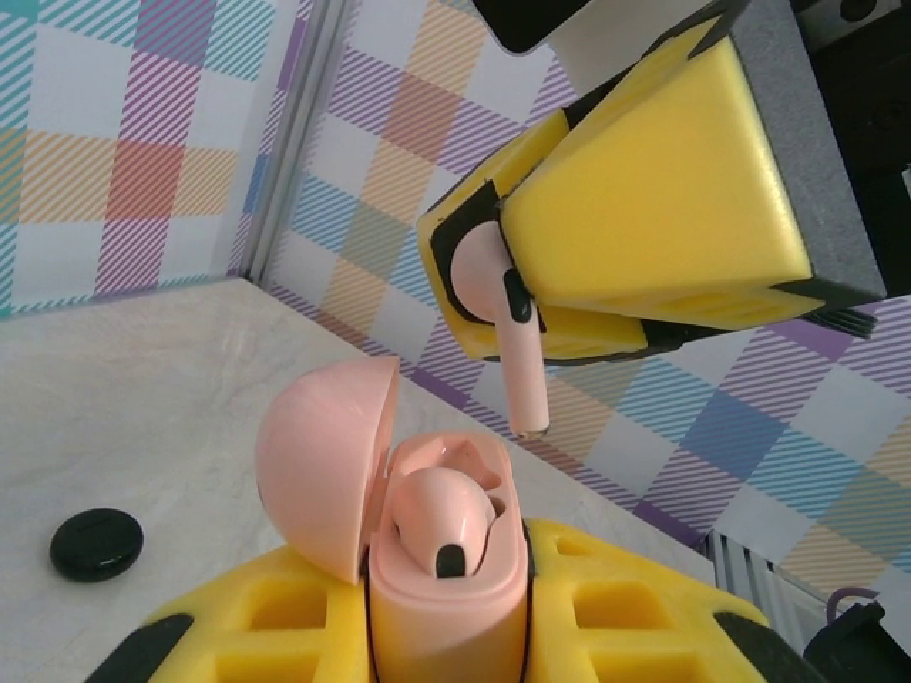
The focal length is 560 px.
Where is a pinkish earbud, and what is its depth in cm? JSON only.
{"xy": [488, 288], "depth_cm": 7.9}
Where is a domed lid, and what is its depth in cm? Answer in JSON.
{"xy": [323, 440], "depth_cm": 6.4}
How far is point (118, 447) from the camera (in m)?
0.432
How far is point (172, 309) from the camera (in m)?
0.644
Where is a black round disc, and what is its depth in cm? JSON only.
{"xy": [96, 544], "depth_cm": 33.6}
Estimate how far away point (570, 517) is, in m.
0.597
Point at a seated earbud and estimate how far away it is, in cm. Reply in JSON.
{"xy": [444, 515], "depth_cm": 6.4}
